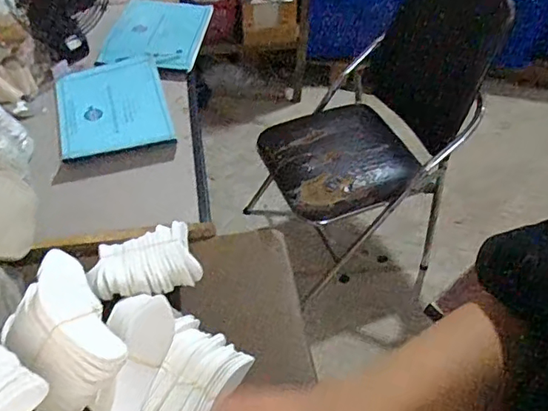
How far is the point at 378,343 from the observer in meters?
1.58

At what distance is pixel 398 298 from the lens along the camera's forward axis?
173.7cm

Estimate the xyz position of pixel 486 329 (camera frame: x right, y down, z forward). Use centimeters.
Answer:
(14.1, 8.3, 34.7)

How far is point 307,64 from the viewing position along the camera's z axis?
2.35 m

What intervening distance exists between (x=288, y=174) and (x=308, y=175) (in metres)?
0.07

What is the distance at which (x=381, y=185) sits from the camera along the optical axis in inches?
55.67

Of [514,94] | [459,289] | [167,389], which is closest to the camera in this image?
[167,389]

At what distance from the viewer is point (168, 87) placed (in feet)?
3.64

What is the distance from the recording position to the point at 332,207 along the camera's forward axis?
1436 mm

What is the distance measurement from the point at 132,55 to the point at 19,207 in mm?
551

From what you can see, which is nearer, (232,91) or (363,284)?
(363,284)

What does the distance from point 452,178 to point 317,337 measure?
876 mm

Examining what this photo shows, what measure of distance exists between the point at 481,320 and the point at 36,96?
100.0 cm

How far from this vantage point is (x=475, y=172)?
6.476 ft

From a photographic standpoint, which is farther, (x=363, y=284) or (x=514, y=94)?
(x=514, y=94)

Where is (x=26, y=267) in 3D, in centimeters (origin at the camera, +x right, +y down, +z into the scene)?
(-39.7, 10.0, 82.0)

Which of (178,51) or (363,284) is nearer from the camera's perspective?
(178,51)

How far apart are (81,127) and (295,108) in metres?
1.66

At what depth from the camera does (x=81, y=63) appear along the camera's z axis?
3.877 ft

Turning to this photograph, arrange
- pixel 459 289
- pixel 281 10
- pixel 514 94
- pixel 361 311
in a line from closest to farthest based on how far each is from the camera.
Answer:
pixel 459 289 < pixel 361 311 < pixel 281 10 < pixel 514 94

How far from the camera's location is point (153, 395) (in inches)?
25.67

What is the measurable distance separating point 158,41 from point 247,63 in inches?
44.52

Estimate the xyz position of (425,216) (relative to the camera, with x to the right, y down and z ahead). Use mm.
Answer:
(564, 41, 1943)
